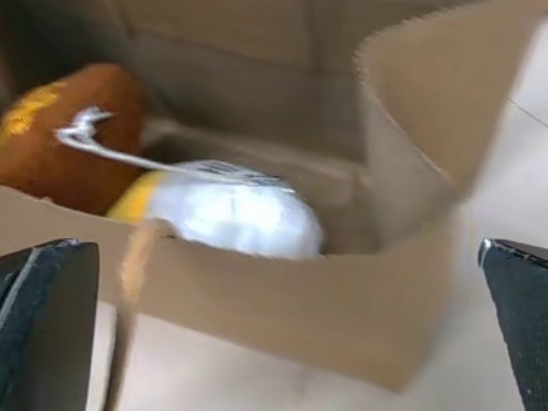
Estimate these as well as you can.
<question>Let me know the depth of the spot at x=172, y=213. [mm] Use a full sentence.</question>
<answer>The range from the camera to the spot at x=172, y=213 is 219 millimetres.</answer>
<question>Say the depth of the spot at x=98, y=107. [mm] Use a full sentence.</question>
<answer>The spot at x=98, y=107 has a depth from the camera of 227 millimetres.</answer>
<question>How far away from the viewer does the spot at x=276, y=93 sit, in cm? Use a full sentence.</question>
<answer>The distance from the camera to the spot at x=276, y=93 is 25.5 centimetres.</answer>
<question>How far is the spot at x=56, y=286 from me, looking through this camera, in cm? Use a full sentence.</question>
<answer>From the viewpoint of this photo, the spot at x=56, y=286 is 7.4 centimetres away.</answer>
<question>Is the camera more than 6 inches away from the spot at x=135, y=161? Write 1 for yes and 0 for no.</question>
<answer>1</answer>
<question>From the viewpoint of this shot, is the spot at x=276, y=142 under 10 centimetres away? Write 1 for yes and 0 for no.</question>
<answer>0</answer>
